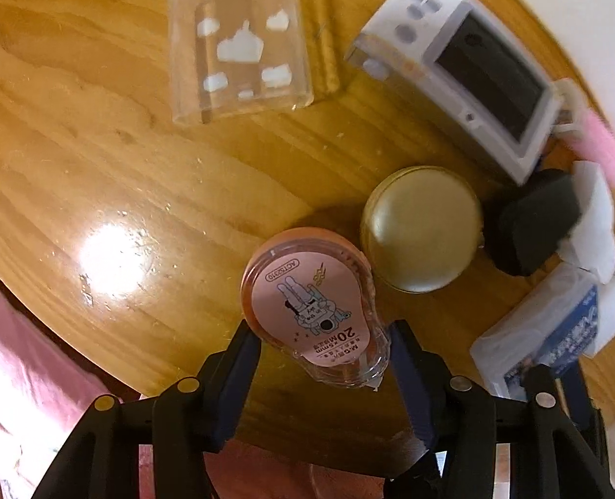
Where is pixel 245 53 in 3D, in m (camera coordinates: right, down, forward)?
(-0.026, -0.079, 0.100)

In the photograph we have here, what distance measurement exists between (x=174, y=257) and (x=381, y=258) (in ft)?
0.291

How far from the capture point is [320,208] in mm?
122

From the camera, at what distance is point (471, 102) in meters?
0.088

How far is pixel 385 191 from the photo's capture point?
0.104 metres

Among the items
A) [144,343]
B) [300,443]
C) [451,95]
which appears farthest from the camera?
[300,443]

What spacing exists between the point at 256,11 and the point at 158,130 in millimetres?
65

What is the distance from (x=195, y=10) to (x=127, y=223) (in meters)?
0.100

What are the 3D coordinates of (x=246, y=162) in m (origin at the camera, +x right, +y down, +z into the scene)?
(-0.025, -0.035, 0.115)

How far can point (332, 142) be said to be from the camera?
0.375 ft

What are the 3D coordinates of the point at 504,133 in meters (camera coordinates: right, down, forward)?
(0.076, -0.045, 0.091)

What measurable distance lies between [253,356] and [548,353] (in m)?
0.148

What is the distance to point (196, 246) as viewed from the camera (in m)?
0.124

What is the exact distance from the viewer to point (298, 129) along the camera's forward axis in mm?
112

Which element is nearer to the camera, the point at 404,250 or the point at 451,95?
the point at 451,95

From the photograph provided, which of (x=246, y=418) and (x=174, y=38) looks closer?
(x=174, y=38)

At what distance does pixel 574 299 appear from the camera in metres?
0.109

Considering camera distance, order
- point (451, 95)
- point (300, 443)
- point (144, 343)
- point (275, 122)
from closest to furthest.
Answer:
1. point (451, 95)
2. point (275, 122)
3. point (144, 343)
4. point (300, 443)

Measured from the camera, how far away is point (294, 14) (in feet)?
0.312

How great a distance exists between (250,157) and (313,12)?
7.0 centimetres

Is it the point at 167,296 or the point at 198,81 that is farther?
the point at 167,296

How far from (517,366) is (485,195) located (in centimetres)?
8.9

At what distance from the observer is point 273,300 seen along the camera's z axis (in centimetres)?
9.7
